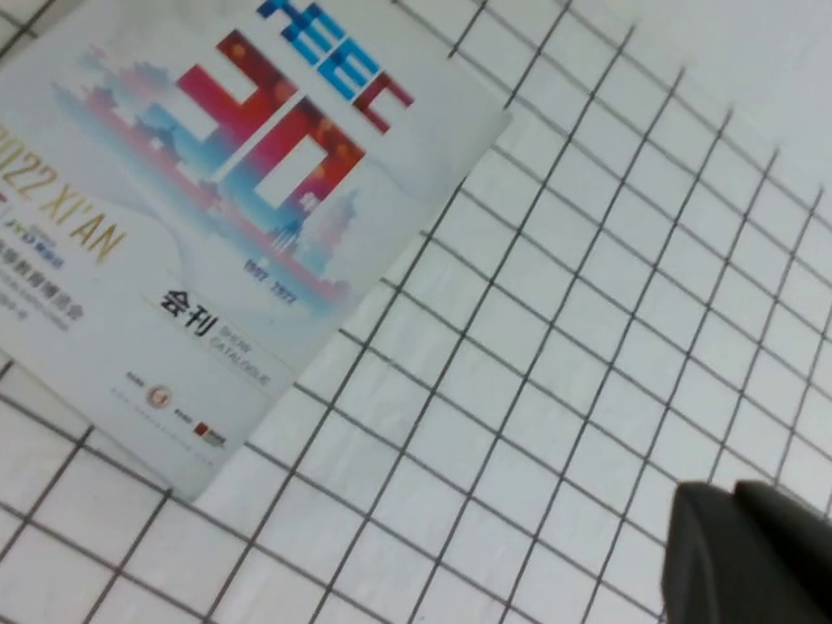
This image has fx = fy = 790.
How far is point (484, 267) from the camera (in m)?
0.496
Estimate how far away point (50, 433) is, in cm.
38.8
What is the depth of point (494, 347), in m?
0.487
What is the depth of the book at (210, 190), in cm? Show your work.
Physical span ≈ 21.7 cm
Edge pixels: (34, 41), (352, 310)
Span in pixels = √((352 − 34)² + (310 − 41)²) = 417 px
Distance = focal length × physical span / span in pixels = 790 × 21.7 / 417 = 41.1 cm
